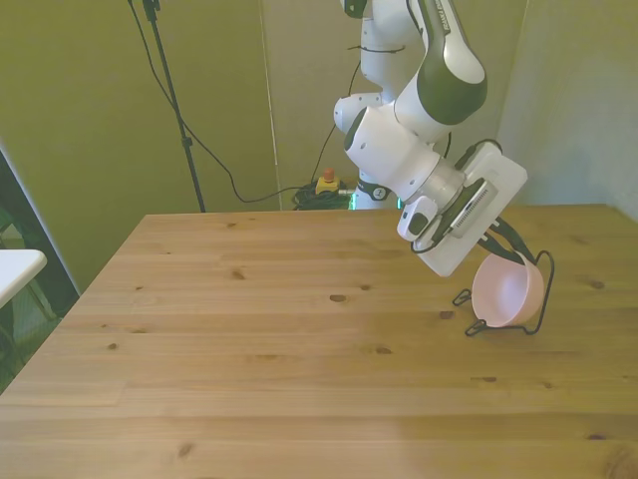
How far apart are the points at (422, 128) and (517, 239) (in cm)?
22.0
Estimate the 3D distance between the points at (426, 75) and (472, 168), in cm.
14.9
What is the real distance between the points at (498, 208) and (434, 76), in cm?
21.1
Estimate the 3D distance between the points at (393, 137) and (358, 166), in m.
0.065
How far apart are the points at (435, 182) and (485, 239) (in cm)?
12.5
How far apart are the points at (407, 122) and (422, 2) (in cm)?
17.7
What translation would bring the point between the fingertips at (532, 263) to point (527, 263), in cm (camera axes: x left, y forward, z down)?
1.3, -1.1, -0.1
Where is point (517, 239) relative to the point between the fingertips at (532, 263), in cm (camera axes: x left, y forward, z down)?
3.0, -1.5, -3.7
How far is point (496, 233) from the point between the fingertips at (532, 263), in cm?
7.9
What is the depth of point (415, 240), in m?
0.576
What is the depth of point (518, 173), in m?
0.569
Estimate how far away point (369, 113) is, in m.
0.561
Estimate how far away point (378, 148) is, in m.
0.548
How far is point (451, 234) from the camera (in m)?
0.585
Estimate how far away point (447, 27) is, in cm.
55.1
